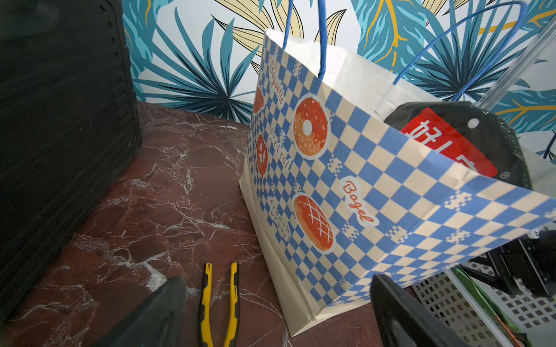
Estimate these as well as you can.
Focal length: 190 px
Question: To have my jaws aim straight at the red logo seen at 427,128, which way in my camera view: up or down?
Answer: Up

Question: Gripper needs to go left or right to reach the red logo seen at 427,128?
Answer: Right

Question: Estimate how far the bag seen at 362,205 sits to the left or right of the gripper tips. Roughly is fine.
Answer: 57 millimetres right

Question: if the hand moves 300 millimetres straight ahead, does it still fall short of the red logo seen at 427,128
Answer yes or no.
Answer: No

Question: How far forward must the end effector still travel before its fingertips draw level with the bag seen at 362,205? Roughly is fine.
Answer: 46 millimetres

